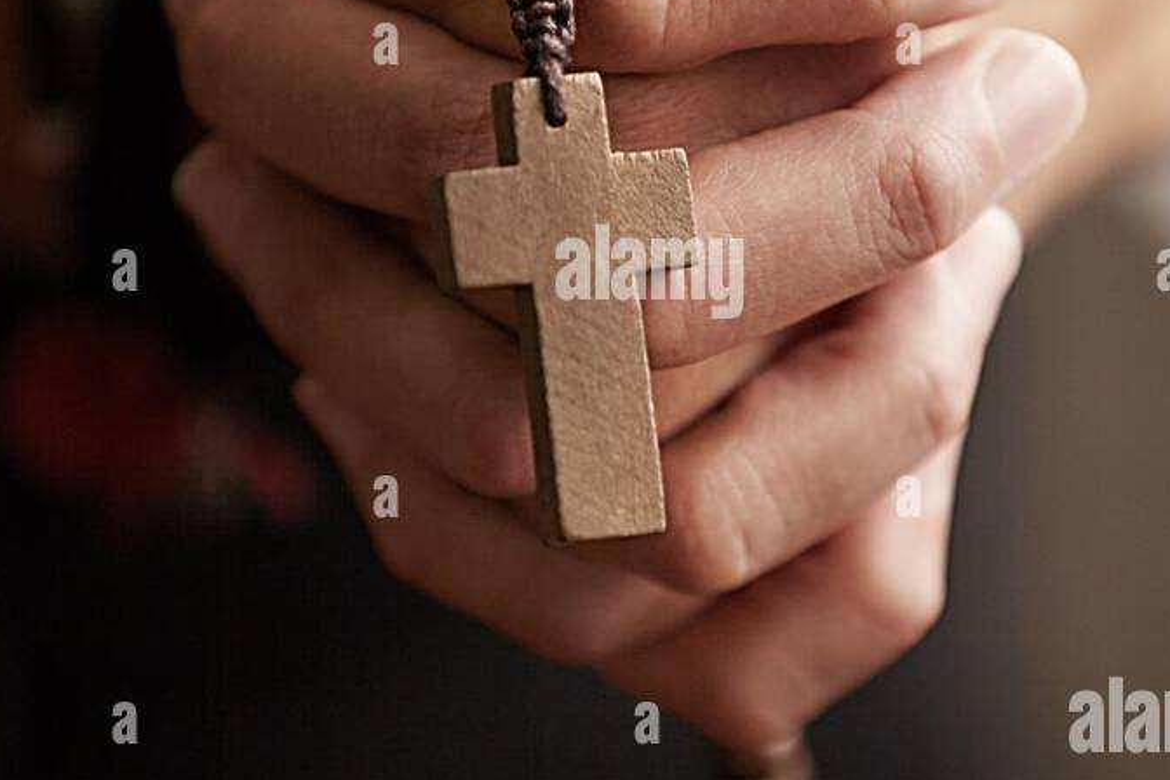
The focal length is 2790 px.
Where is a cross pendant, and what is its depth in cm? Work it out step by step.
Pixel: (554, 310)
Edge pixels: (530, 79), (608, 533)
Apparent span = √((608 - 530)² + (533 - 79)²) = 461 px
Actual span ≈ 4.3 cm
Distance from the camera = focal length · actual span / apparent span = 2790 · 4.3 / 461 = 26.0 cm
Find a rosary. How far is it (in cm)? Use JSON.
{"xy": [627, 507], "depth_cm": 26.0}
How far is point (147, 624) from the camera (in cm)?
44.8
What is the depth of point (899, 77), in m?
0.296
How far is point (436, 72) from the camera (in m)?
0.289
